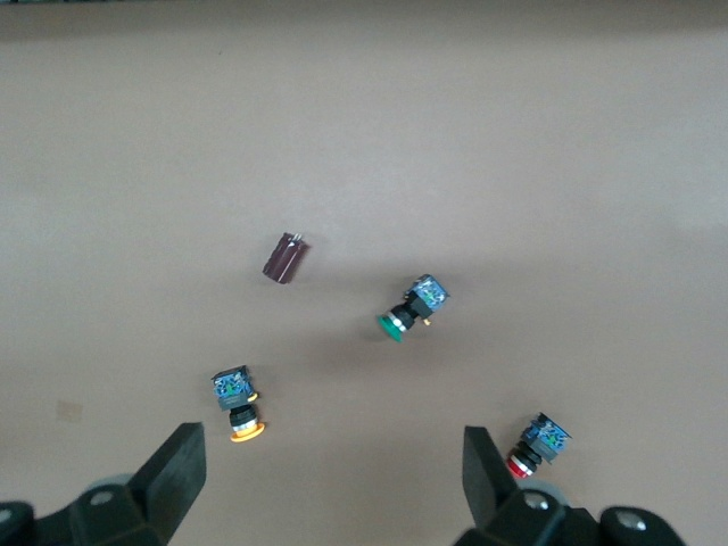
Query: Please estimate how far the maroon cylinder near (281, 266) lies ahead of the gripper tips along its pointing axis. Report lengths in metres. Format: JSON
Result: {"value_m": 0.321}
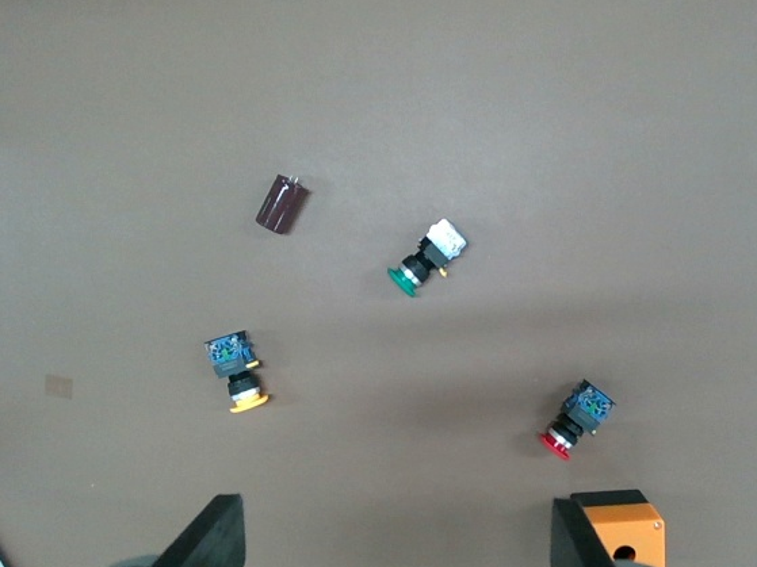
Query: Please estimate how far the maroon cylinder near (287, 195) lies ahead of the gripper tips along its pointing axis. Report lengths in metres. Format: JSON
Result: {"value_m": 0.354}
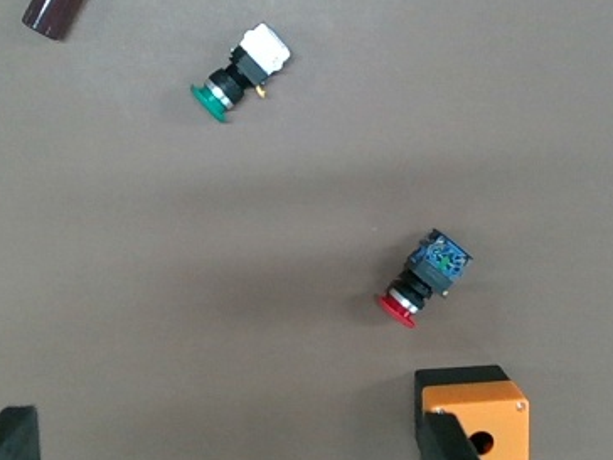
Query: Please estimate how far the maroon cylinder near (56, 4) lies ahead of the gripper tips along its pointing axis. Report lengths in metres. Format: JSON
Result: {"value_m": 0.345}
